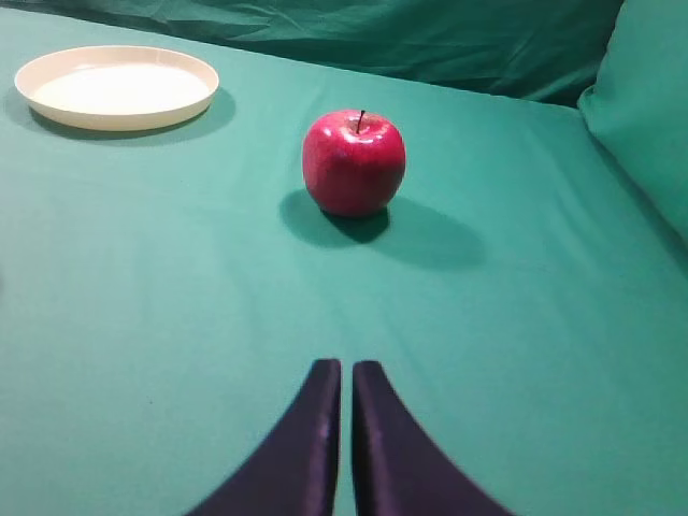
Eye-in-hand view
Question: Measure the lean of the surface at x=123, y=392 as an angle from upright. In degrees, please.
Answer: about 90°

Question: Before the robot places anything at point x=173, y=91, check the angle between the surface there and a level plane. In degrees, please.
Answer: about 3°

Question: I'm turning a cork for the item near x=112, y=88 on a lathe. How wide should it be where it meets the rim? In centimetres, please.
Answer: about 18.0 centimetres

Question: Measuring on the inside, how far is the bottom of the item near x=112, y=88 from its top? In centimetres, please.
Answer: about 1.9 centimetres

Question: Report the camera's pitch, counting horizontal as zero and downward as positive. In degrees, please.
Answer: about 38°

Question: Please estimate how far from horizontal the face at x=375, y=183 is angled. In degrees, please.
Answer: about 86°

